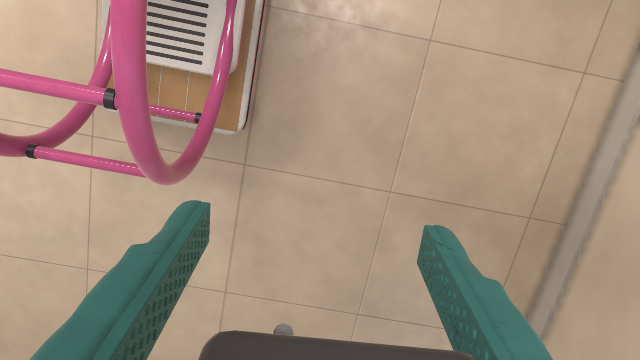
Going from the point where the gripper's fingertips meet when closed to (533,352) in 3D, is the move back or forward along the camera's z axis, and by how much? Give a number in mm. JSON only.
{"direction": "back", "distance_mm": 67}

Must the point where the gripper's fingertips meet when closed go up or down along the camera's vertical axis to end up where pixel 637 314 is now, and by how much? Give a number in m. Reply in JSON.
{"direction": "down", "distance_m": 0.418}

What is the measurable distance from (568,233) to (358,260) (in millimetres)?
875

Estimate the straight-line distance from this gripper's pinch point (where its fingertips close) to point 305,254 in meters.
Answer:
1.723

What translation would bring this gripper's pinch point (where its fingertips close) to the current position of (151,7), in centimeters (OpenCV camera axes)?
(-50.4, -53.8, 113.5)

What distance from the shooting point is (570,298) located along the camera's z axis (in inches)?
68.60

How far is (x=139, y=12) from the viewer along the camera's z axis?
0.606 m

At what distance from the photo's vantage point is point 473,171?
175.1 cm

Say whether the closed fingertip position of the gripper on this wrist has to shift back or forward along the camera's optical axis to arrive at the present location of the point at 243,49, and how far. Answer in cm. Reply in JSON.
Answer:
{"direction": "forward", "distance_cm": 124.9}

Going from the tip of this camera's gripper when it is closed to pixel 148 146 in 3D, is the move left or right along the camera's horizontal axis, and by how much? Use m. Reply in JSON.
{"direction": "left", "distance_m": 0.294}

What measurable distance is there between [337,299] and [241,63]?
3.602 feet

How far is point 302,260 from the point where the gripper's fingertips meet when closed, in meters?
1.737

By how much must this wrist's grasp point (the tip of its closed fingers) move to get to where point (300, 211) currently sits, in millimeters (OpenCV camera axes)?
(-79, 110, 1633)

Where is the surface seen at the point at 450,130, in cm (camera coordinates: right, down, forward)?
(51.1, -19.4, 169.9)

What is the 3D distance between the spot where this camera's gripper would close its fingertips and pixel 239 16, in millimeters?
1278

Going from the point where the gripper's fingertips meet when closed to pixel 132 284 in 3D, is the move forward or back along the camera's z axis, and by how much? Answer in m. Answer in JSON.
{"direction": "back", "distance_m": 0.061}

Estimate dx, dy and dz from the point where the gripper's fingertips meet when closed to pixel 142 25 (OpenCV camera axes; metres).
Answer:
(-0.251, -0.240, 0.450)

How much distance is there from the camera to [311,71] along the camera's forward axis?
5.332 ft

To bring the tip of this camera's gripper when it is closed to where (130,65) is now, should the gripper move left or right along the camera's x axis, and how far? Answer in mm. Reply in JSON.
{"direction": "left", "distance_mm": 274}

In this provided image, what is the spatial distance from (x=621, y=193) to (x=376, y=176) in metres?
0.888
